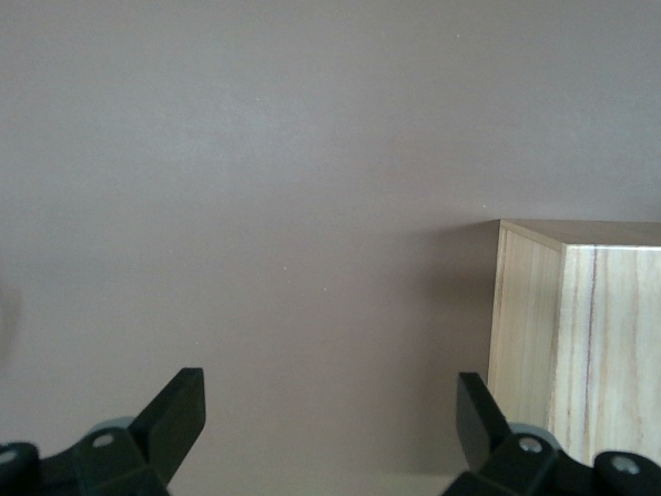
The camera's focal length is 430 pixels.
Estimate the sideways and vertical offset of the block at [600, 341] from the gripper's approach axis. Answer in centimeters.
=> Shift 24.8 centimeters to the right and 6.5 centimeters down.
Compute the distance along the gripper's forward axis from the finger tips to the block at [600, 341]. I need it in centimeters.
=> The block at [600, 341]: 25.1 centimeters.
